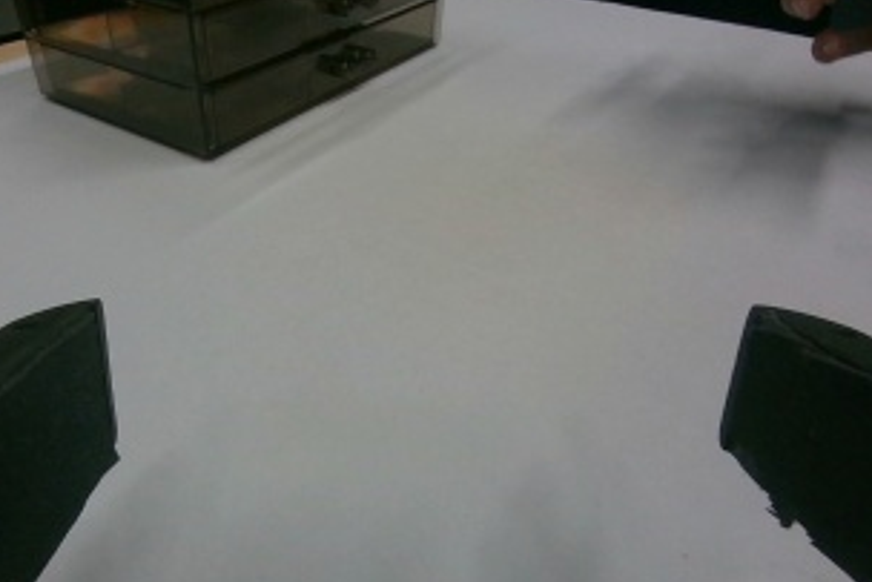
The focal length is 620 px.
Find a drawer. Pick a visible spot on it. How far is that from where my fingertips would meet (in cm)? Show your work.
Where the fingertips would meet: pixel (415, 337), depth ≈ 11.2 cm
Drawer: pixel (182, 47), depth ≈ 27.0 cm
Forward = object depth - fingertip depth = 27.0 - 11.2 = 15.8 cm
Right of the fingertips ≈ -8.6 cm
Down from the fingertips ≈ -11.7 cm
Straight-line distance = sqrt(forward^2 + right^2 + down^2) = sqrt(15.8^2 + (-8.6)^2 + (-11.7)^2) = 21.5 cm
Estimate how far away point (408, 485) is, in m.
0.164
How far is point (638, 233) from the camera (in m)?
0.263
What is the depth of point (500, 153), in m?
0.318
